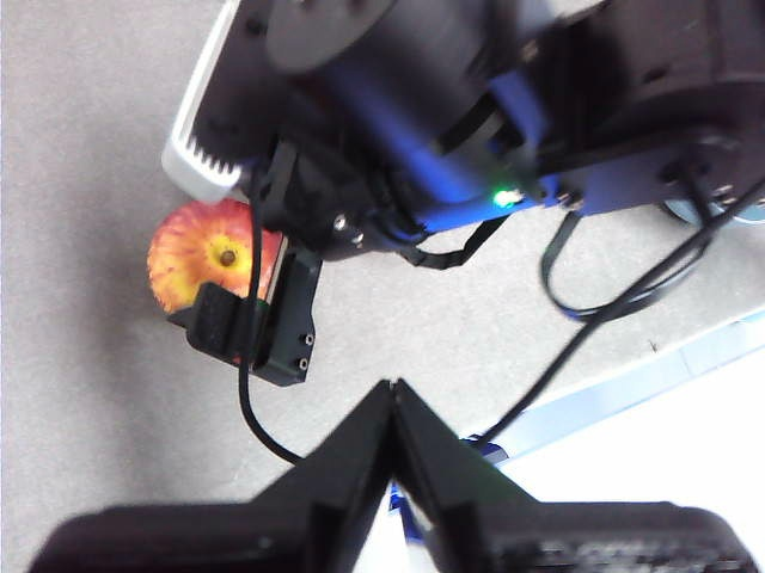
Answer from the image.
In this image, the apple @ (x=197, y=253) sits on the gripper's left.
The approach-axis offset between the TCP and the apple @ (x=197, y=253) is 17cm.
